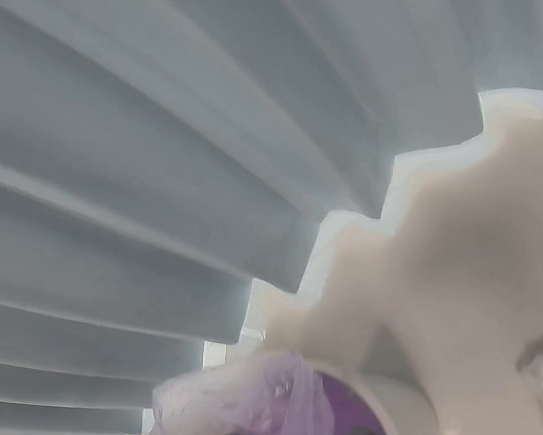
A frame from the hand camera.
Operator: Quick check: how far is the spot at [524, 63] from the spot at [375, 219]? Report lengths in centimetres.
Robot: roughly 37.6 centimetres
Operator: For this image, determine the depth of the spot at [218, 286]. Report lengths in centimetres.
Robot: I'd estimate 57.9 centimetres.
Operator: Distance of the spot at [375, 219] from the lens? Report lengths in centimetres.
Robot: The depth is 55.0 centimetres.
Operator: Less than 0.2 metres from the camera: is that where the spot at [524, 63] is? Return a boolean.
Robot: false
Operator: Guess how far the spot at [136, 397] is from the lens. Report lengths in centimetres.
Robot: The spot at [136, 397] sits about 65.7 centimetres away.
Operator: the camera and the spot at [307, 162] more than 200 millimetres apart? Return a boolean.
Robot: true
